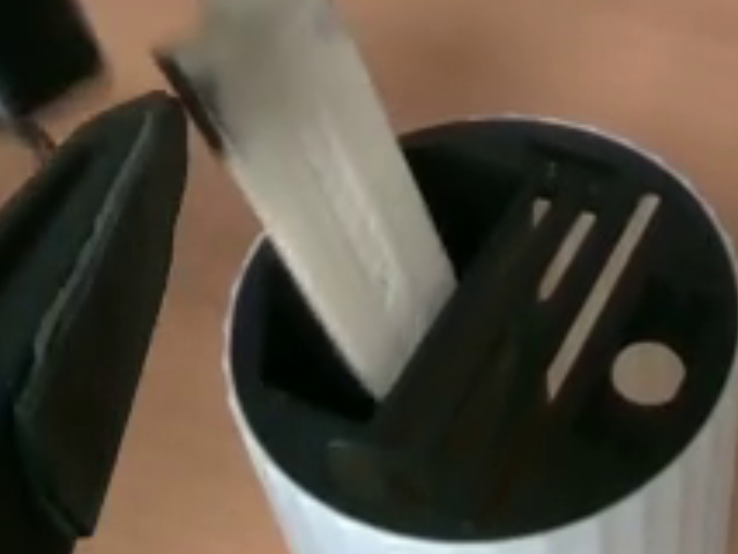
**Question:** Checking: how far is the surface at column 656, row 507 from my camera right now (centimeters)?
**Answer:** It's 32.5 cm away.

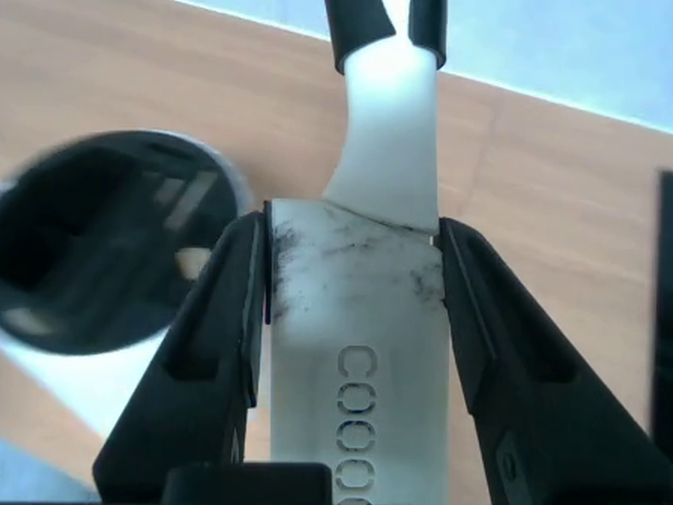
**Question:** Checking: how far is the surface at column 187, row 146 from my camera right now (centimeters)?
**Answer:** It's 31.8 cm away.

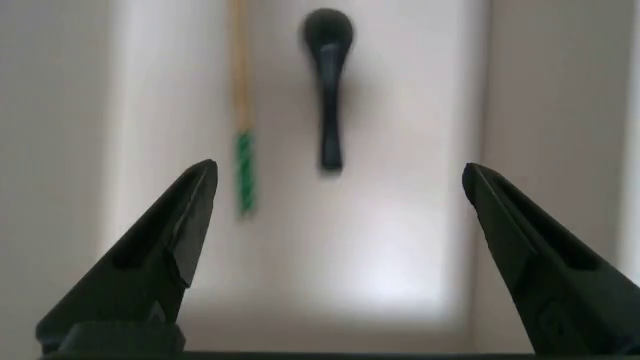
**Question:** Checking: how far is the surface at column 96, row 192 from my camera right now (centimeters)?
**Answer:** It's 27.9 cm away.

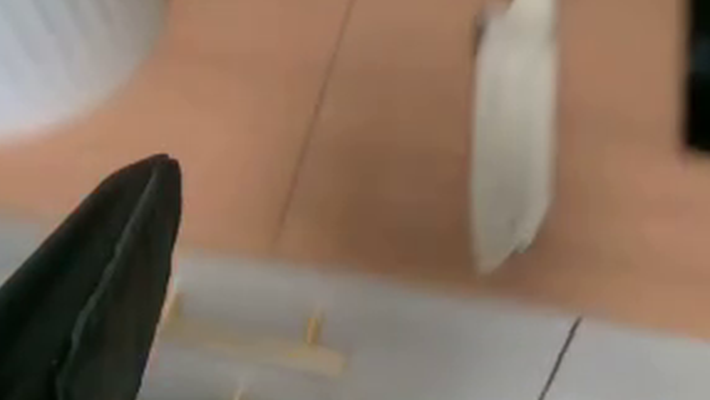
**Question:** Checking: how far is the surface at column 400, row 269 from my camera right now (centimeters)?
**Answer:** It's 35.7 cm away.

